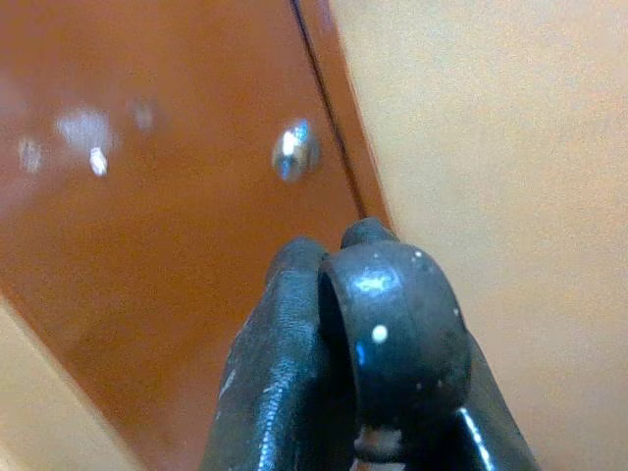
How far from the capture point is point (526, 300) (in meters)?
0.520

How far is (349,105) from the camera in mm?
463

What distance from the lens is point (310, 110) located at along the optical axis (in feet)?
1.554

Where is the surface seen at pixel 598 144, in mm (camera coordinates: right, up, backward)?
(291, 86, -406)

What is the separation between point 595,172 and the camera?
42.0 cm

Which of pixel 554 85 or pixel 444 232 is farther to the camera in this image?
pixel 444 232

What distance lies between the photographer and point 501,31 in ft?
1.259

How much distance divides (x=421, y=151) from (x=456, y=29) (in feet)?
0.422

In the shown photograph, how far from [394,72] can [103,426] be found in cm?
104.2

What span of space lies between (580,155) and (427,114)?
16.4 cm

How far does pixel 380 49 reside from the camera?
425 millimetres

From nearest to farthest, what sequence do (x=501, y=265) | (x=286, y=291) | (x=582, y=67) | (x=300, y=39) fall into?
(x=286, y=291) < (x=582, y=67) < (x=300, y=39) < (x=501, y=265)

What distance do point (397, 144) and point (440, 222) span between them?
0.113 metres

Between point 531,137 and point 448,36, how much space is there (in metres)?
0.137

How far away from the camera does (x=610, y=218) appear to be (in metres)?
0.439

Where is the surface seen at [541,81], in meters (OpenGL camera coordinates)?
(0.225, 0.145, -0.393)

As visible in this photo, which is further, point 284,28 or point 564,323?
point 564,323

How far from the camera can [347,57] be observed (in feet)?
1.440

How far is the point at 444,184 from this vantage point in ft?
1.555

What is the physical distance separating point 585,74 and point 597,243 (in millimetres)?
195

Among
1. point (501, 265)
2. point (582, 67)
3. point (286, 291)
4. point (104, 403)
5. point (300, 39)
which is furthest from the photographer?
point (104, 403)

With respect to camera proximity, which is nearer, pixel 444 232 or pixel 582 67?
pixel 582 67

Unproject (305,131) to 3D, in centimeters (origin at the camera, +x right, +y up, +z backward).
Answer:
(-1.0, 11.7, -48.5)
